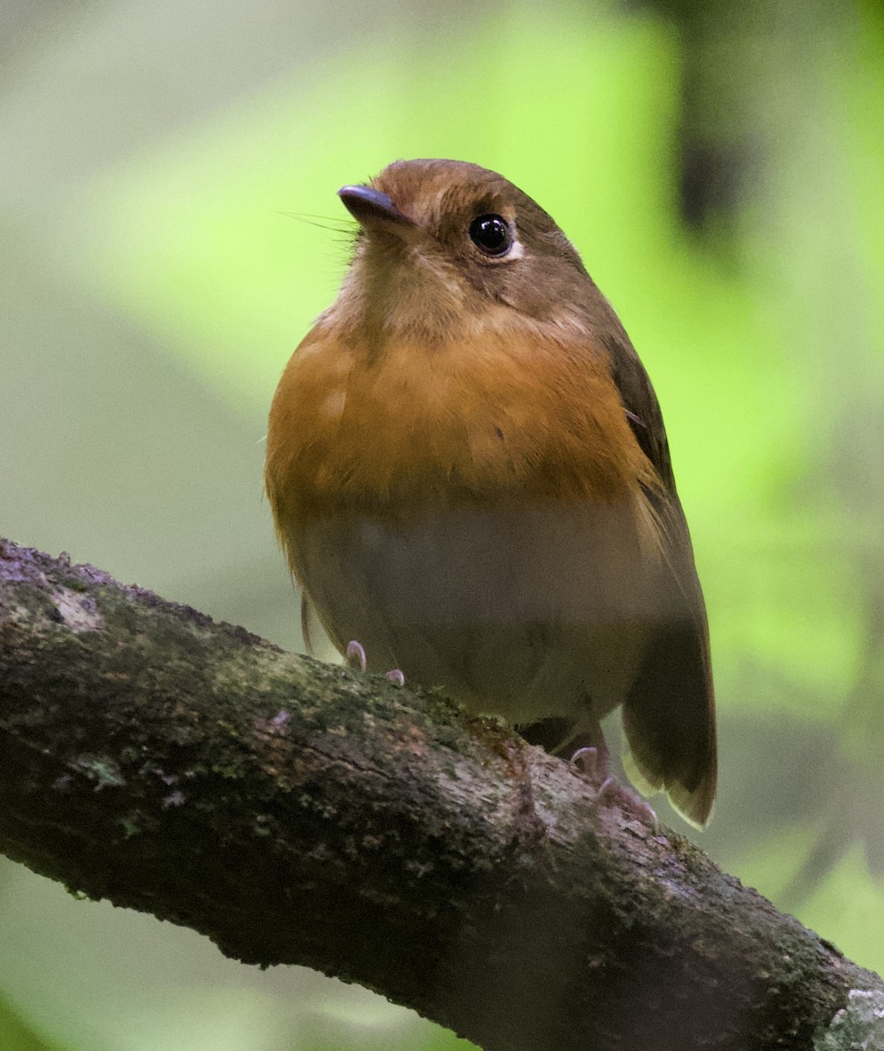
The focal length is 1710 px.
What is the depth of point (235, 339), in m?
0.23
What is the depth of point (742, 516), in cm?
22.2
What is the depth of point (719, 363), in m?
0.23
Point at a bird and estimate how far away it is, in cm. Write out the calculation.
Location: (495, 479)
Endpoints: (359, 185), (700, 826)
Apparent size = sqrt((700 - 359)**2 + (826 - 185)**2) = 726 px
Actual size ~ 10.3 cm
Depth = focal length * actual size / apparent size = 1710 * 10.3 / 726 = 24.3 cm
